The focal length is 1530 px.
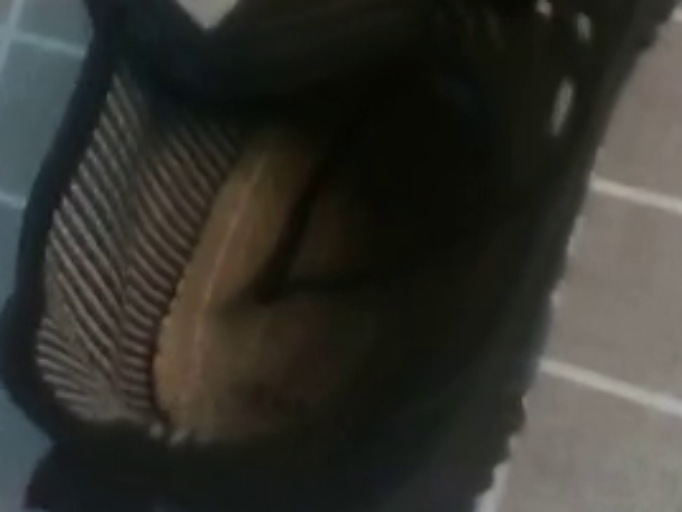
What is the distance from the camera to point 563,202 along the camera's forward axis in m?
0.267

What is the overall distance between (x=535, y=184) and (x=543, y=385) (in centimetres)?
7.0

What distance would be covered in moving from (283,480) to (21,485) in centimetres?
11.0

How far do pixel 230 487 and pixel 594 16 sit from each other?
0.339 feet

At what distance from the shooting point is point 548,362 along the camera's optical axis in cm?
31.7

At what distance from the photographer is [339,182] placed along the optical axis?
29.3 cm

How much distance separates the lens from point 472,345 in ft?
0.853

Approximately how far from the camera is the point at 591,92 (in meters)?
0.267

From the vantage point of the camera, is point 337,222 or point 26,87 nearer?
point 337,222

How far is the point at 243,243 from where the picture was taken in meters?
0.292

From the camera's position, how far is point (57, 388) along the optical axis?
0.894 feet

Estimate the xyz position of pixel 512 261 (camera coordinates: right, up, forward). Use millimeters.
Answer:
(29, -1, 260)

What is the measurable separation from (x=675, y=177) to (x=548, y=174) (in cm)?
6.4

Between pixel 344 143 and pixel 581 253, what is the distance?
59 millimetres

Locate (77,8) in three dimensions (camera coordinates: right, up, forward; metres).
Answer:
(-0.063, 0.059, 0.363)

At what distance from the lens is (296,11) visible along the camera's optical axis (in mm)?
257

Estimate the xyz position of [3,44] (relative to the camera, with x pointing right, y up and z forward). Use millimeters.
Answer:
(-82, 51, 367)

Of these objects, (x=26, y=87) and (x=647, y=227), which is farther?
(x=26, y=87)

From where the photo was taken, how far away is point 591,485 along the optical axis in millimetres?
312
